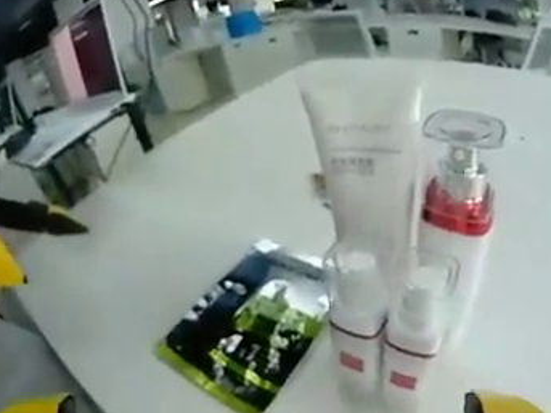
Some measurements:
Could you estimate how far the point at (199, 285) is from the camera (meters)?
0.33 m.
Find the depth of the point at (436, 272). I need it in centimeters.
13 cm.
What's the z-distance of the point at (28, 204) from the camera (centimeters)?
26 cm.
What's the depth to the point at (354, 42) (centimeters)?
188 cm.
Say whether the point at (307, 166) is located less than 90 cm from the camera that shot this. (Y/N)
Y.
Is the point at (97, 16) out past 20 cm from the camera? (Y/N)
Y.
